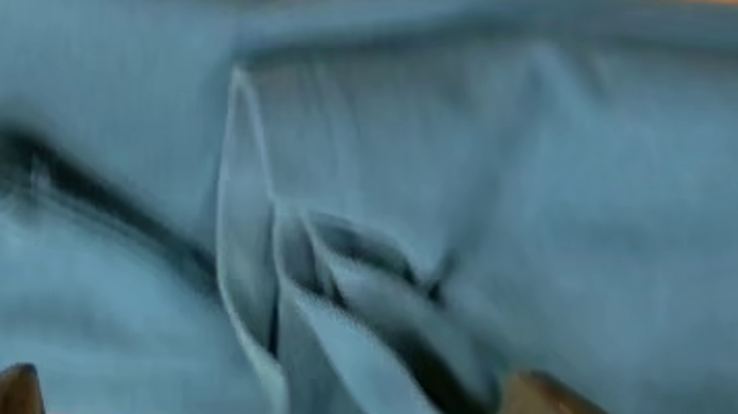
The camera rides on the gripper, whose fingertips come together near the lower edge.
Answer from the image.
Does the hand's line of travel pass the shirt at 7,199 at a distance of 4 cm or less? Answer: No
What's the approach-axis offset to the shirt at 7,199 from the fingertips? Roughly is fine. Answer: 12 cm
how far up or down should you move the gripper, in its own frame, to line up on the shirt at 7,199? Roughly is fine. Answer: Down: 3 cm
